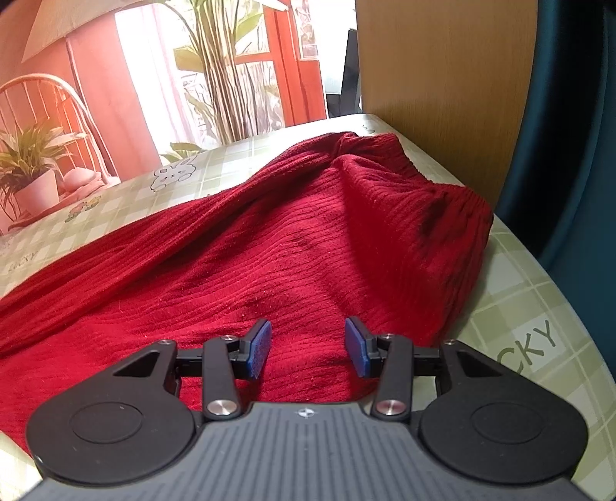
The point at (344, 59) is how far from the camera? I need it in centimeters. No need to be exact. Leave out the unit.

70

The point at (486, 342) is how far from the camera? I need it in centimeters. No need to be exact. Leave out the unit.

15

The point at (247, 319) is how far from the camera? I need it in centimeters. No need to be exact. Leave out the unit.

17

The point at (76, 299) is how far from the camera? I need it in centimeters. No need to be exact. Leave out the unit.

20

